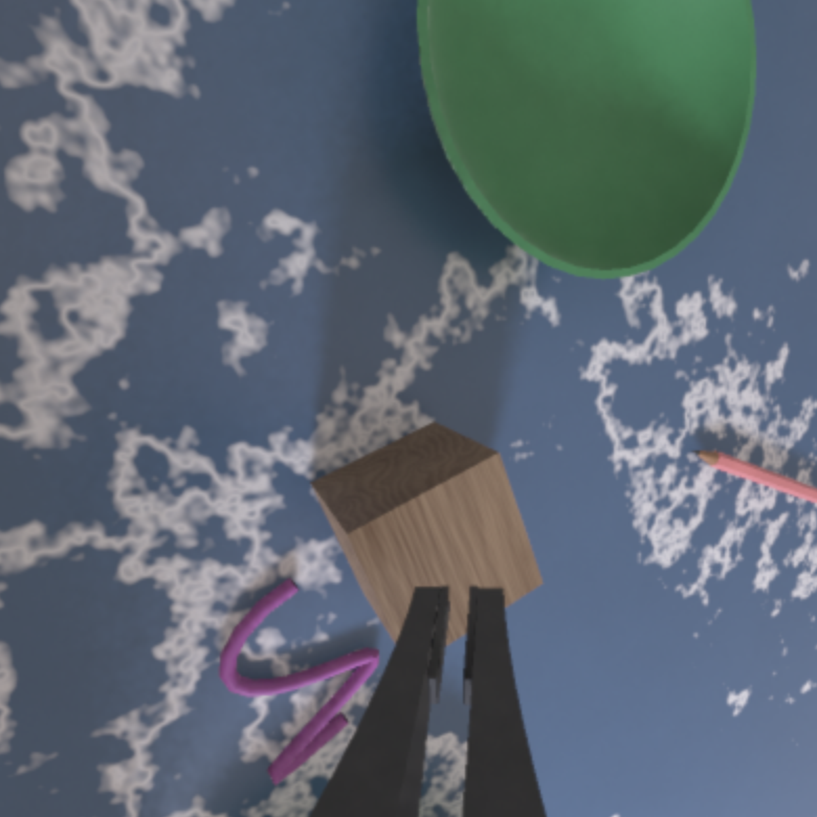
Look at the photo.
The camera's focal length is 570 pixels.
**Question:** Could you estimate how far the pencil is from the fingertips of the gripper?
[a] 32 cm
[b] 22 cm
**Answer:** b

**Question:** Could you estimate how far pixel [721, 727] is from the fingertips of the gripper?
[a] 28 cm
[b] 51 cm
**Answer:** a

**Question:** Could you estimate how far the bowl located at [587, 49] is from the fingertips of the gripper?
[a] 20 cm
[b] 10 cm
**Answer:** a

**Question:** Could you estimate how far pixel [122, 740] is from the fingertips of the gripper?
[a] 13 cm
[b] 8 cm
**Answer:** a

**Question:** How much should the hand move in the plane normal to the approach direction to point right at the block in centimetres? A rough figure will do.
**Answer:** left: 1 cm, up: 1 cm

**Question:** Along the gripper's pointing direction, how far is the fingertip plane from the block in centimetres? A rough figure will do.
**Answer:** 2 cm

